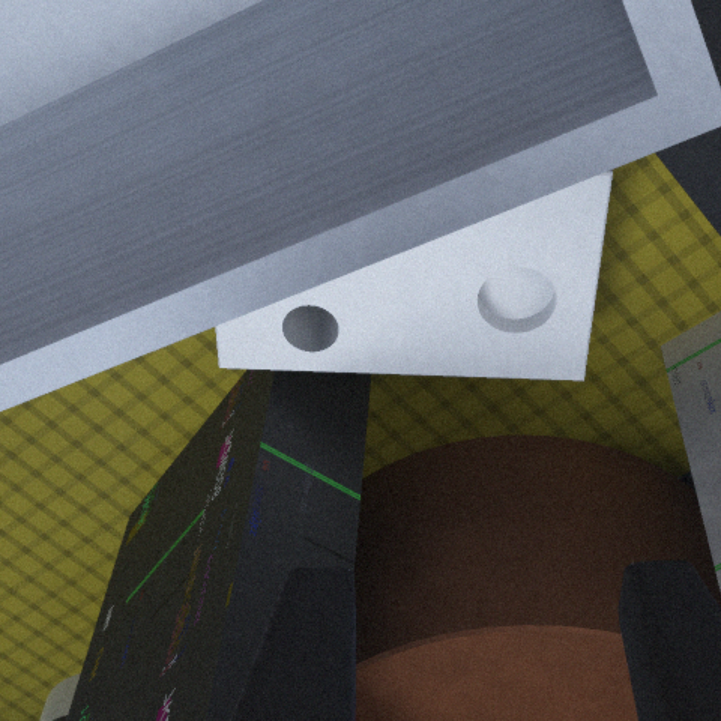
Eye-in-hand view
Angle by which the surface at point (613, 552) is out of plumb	0°
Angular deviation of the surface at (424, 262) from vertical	90°
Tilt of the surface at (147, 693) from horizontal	90°
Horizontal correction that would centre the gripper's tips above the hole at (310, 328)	6.2 cm
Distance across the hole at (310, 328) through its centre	1.2 cm
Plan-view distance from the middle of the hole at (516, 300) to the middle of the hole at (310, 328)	4.3 cm
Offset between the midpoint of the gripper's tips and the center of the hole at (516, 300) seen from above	4.7 cm
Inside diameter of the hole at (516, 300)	1.6 cm
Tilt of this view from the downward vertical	37°
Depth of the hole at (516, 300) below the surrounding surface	0.5 cm
